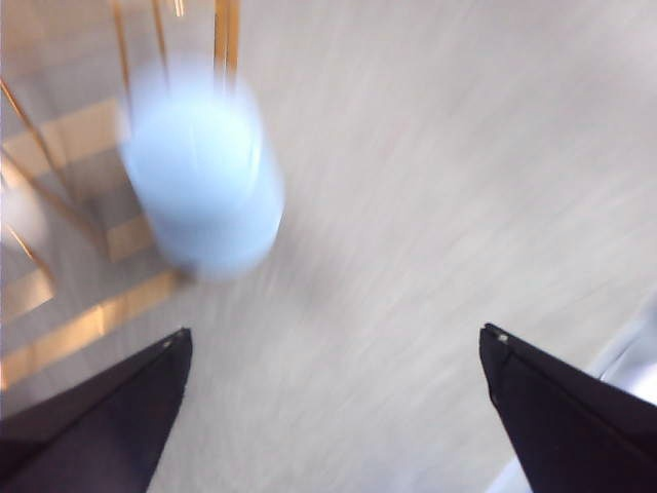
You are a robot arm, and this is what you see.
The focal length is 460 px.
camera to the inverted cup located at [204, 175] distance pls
Around 19.2 centimeters.

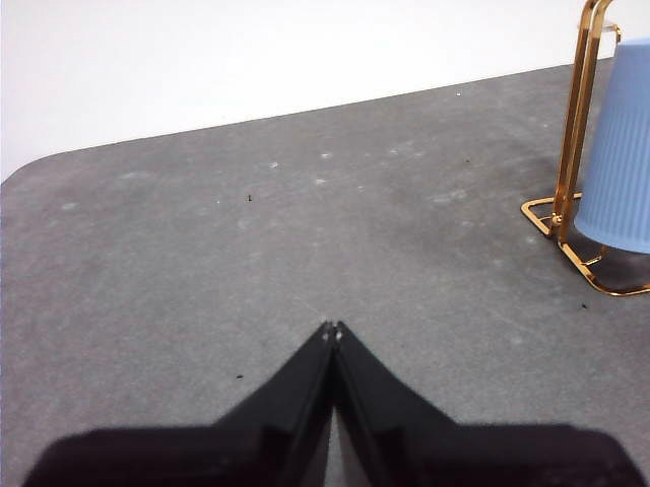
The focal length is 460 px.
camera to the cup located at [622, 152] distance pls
Around 25.2 centimeters.

